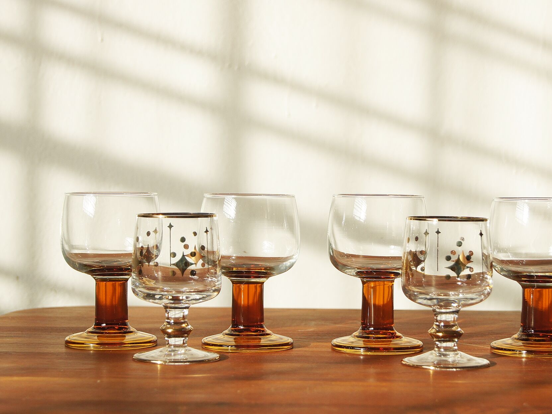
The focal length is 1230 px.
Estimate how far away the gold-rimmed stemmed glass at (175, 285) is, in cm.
91.3
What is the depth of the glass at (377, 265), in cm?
97.3
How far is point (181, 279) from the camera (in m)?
0.88
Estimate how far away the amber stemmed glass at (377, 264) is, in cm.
97.3
